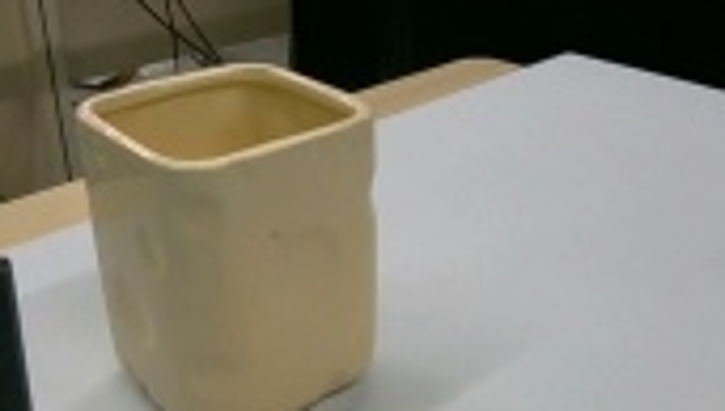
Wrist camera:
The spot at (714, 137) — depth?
23.0 inches
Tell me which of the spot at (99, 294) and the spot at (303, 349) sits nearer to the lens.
the spot at (303, 349)
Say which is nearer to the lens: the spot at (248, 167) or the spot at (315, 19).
the spot at (248, 167)
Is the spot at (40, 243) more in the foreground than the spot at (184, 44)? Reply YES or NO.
YES
